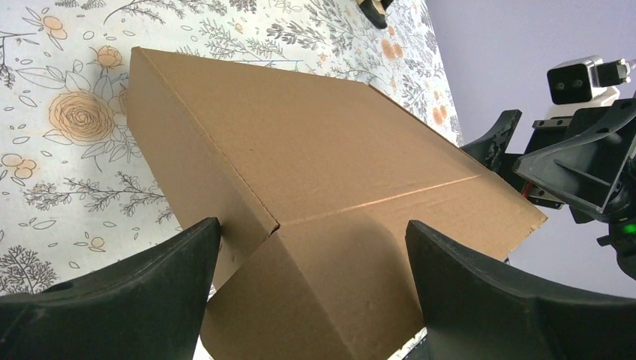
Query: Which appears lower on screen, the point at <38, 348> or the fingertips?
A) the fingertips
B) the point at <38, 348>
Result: B
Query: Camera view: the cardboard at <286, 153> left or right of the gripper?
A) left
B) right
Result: A
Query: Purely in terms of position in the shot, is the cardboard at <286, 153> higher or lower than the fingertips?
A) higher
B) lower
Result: A
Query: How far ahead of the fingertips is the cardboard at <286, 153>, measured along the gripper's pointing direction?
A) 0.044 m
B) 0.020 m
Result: A
